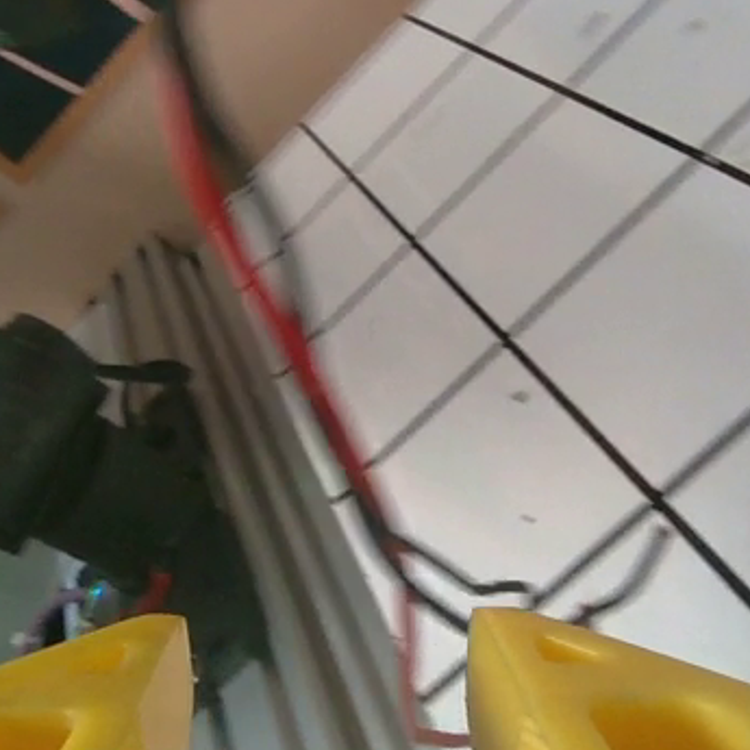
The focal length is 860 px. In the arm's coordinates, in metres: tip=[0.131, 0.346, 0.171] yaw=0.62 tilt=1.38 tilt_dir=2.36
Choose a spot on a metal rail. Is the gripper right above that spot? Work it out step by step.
Metal rail: at (268, 548)
Spot straight below the gripper: below the picture
Gap right in the picture ≈ -0.163 m
Gap up in the picture ≈ 0.172 m
Picture right, in the arm's axes = (cos(yaw), sin(yaw)) = (cos(0.62), sin(0.62)) = (0.814, 0.581)
Picture up, in the arm's axes = (-sin(yaw), cos(yaw)) = (-0.581, 0.814)
Move = gap right × picture right + gap up × picture up = -0.163 × (0.814, 0.581) + 0.172 × (-0.581, 0.814) = (-0.233, 0.045) m
Goal = tip + move = (0.131, 0.346) + (-0.233, 0.045) = (-0.102, 0.391) m
Length of the move = √((-0.233)² + 0.045²) = 0.237 m
Lined up (within 0.02 m)? 0.237 ≥ 0.02, so no
